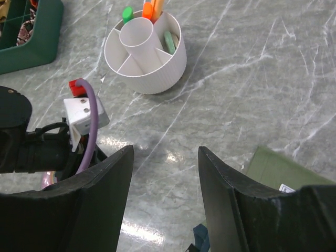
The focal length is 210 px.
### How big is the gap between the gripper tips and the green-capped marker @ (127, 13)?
around 30.9 cm

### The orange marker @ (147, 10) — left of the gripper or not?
yes

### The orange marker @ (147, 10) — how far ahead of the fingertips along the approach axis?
around 30.3 cm

